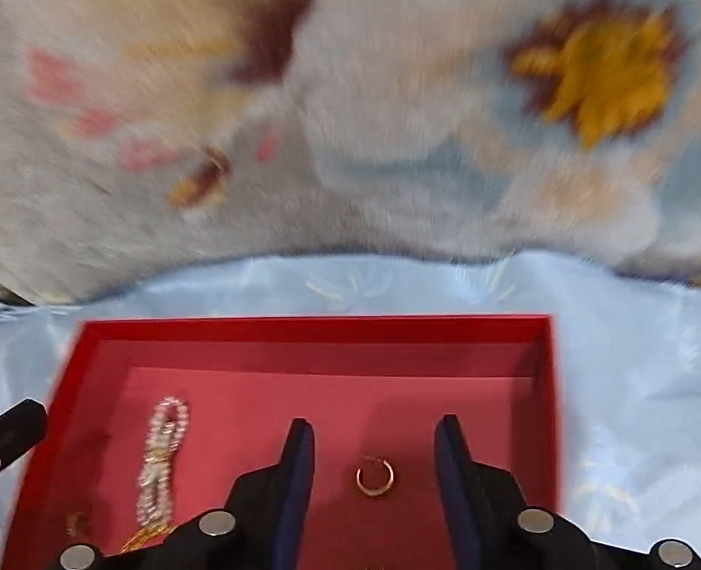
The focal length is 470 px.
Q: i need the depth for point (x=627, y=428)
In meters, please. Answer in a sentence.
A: It's roughly 0.17 m from the lens.
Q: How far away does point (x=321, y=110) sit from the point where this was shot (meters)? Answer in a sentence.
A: Its depth is about 0.19 m.
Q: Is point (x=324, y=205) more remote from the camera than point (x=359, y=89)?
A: yep
